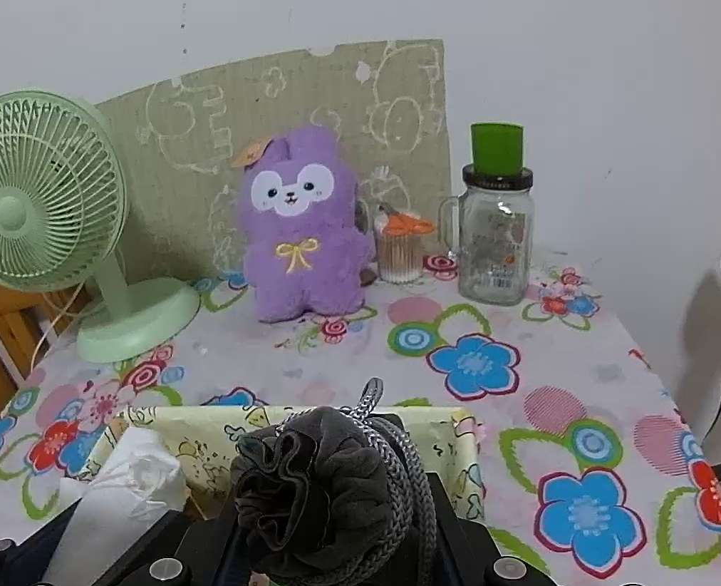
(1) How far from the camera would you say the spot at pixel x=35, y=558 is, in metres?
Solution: 0.087 m
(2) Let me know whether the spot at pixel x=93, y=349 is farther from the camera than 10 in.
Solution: Yes
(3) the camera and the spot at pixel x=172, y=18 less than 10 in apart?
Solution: No
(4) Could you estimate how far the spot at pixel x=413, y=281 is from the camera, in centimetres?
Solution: 51.7 cm
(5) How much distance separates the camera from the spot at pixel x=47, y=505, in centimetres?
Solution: 26.7 cm
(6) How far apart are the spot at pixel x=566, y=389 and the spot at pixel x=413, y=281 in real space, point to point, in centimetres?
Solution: 23.1 cm
